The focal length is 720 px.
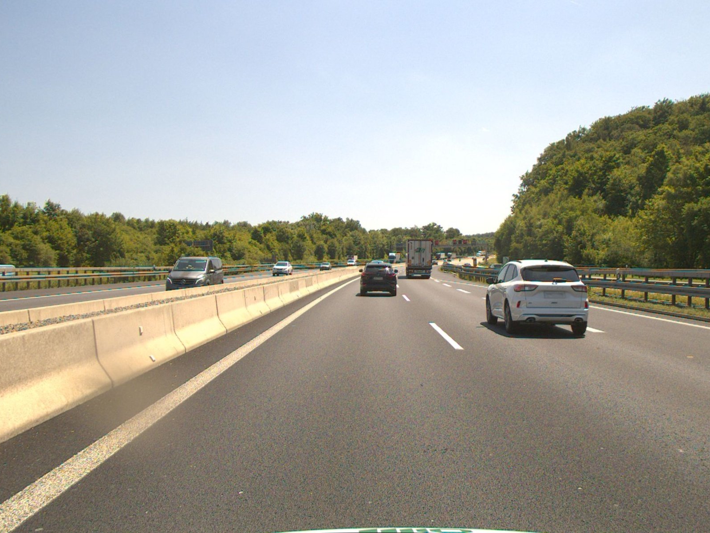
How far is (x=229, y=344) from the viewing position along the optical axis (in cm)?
1374

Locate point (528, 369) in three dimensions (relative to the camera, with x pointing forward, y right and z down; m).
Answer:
(10.52, 2.56, 1.45)

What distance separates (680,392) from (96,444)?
6685 millimetres

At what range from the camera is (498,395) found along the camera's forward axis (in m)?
8.43

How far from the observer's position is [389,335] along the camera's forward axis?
623 inches

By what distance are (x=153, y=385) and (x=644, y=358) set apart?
8073mm

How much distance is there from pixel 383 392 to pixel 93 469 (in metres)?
3.98

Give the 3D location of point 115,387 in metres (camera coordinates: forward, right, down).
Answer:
(8.79, -2.90, 1.40)

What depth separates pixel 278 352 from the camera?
12.3 meters

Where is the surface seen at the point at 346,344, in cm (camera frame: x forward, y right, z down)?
(1415, -17, 147)

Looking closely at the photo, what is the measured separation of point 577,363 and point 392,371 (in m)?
3.11

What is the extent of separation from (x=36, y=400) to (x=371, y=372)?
4666mm

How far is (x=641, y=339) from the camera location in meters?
15.3

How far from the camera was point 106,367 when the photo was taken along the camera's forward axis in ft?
29.0

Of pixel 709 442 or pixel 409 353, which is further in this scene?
pixel 409 353

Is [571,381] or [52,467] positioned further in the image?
[571,381]

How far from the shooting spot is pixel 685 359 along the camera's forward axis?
11.9 metres

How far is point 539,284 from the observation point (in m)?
14.7

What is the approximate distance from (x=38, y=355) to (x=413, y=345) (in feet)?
25.7

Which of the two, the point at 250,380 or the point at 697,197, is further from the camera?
the point at 697,197

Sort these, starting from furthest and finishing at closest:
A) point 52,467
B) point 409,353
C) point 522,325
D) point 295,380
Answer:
point 522,325 → point 409,353 → point 295,380 → point 52,467

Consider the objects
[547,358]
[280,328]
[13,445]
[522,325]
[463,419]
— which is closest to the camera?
[13,445]

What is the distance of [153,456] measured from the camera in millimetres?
5732
